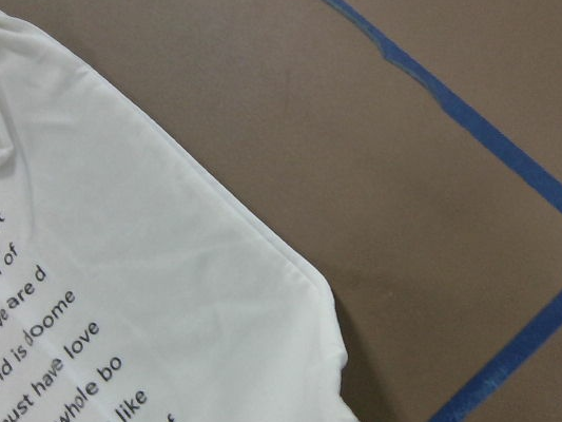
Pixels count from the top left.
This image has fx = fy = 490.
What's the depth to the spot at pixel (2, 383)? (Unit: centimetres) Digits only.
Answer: 26.5
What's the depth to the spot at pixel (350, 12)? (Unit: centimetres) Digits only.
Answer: 25.6
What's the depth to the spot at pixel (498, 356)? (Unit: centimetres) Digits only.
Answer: 21.1
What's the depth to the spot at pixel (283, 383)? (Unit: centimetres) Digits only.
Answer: 21.3
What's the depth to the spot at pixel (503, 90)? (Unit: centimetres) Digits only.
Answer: 23.0
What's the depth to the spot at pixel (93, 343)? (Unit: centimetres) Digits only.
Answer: 25.2
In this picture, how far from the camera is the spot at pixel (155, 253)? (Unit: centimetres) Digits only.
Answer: 25.4
